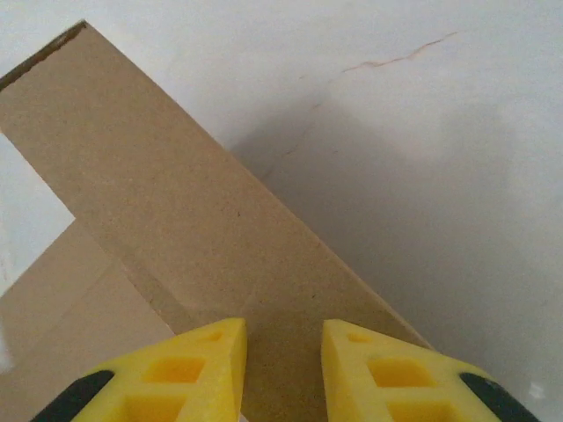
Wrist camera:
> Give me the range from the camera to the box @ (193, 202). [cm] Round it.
11 centimeters
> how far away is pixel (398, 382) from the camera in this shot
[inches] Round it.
3 inches
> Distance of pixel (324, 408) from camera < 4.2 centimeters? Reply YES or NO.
NO
